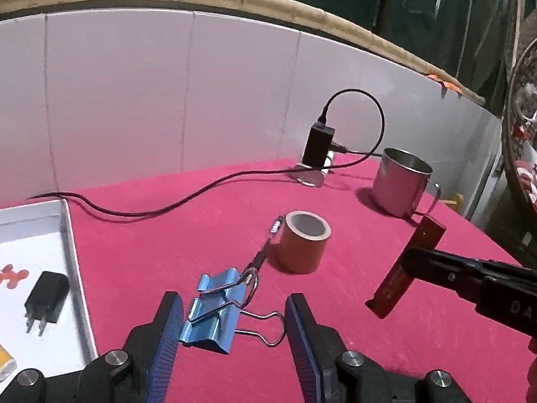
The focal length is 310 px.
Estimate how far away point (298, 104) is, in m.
0.512
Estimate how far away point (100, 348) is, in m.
0.213
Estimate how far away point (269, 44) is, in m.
0.416
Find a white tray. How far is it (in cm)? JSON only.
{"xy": [37, 239], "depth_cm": 29.7}
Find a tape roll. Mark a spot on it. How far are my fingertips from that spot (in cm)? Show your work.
Where the fingertips would meet: at (231, 308), depth ≈ 13.1 cm
Tape roll: at (306, 243), depth ≈ 29.3 cm
Ahead = object depth - fingertip depth = 29.3 - 13.1 = 16.2 cm
Right of the fingertips ≈ 7.3 cm
Down from the fingertips ≈ -2.1 cm
Distance = √(ahead² + right² + down²) = √(16.2² + 7.3² + (-2.1)²) = 17.9 cm
